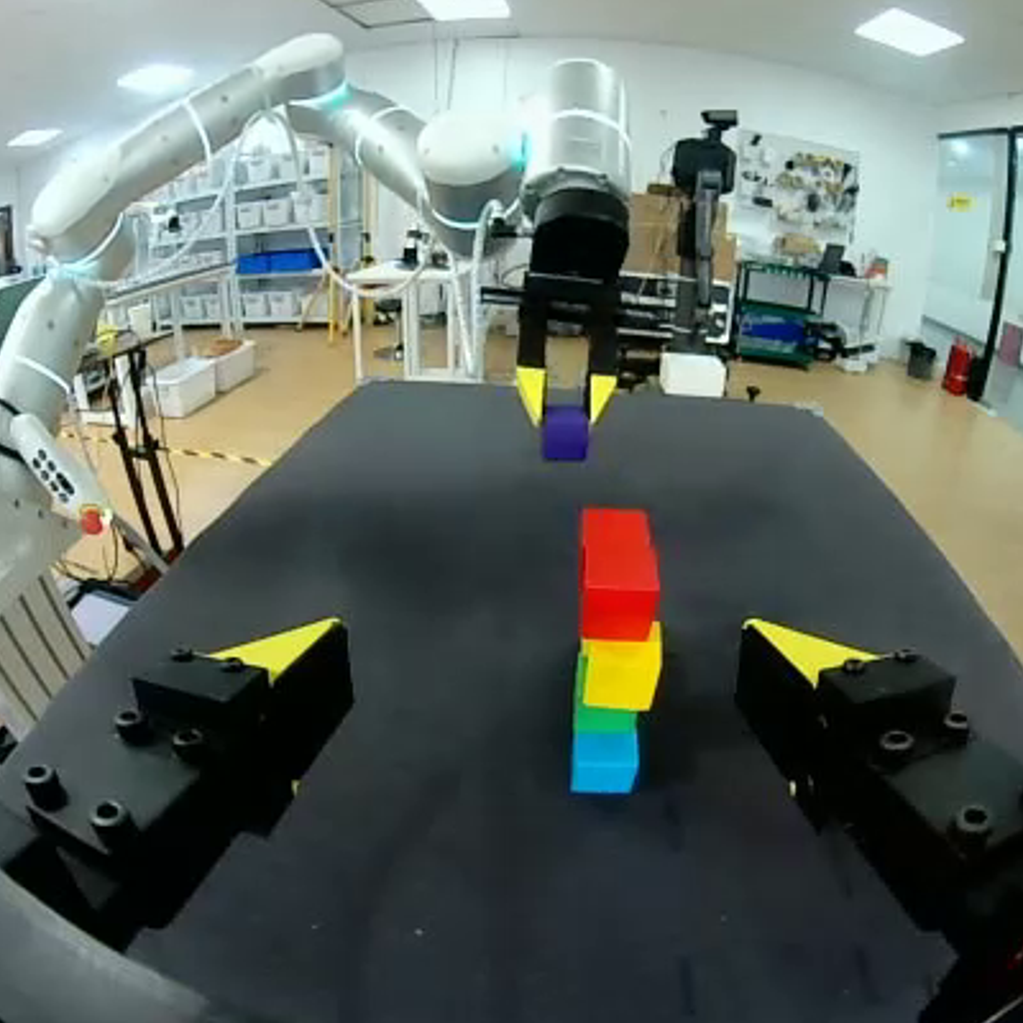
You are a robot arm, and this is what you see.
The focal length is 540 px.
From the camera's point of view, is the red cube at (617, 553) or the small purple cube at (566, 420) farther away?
the small purple cube

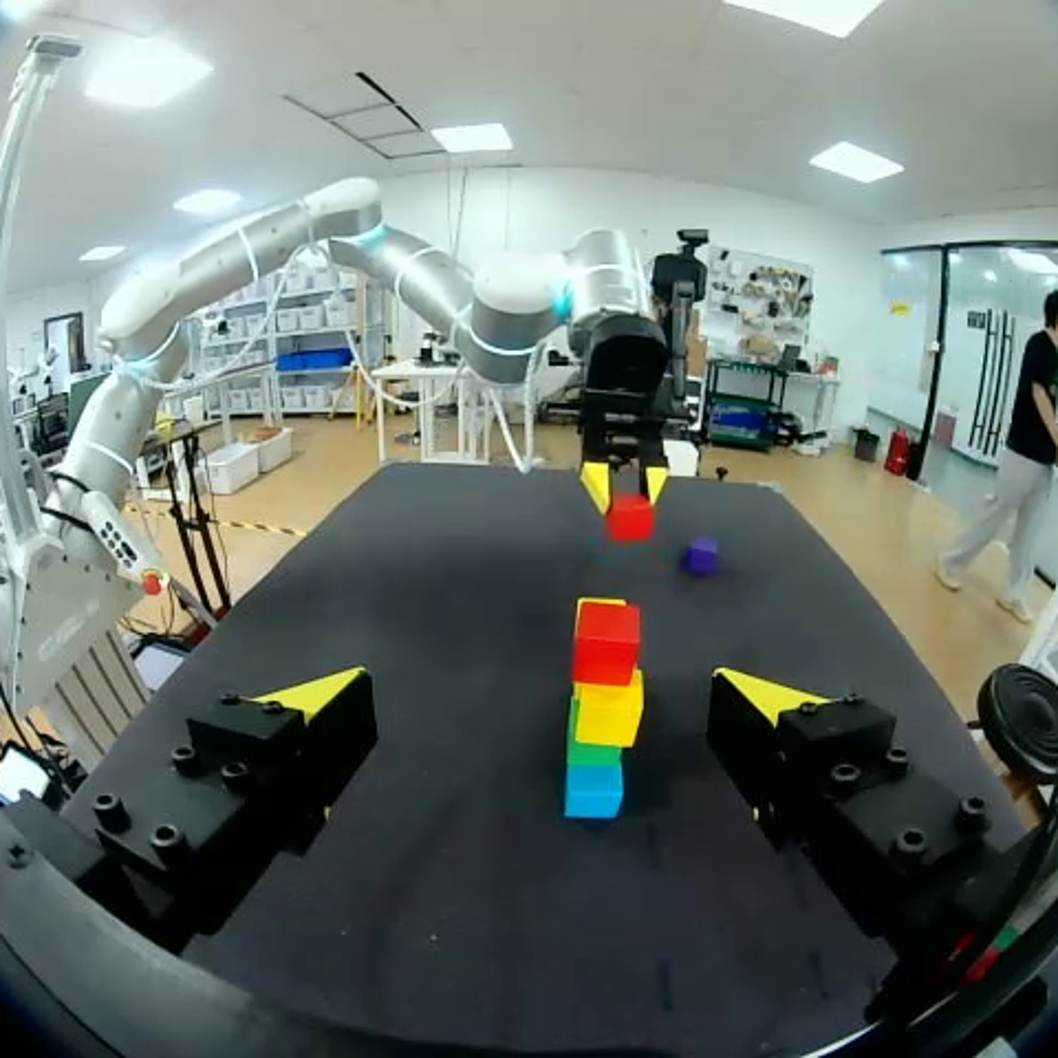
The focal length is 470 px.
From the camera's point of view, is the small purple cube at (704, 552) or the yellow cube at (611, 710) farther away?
the small purple cube

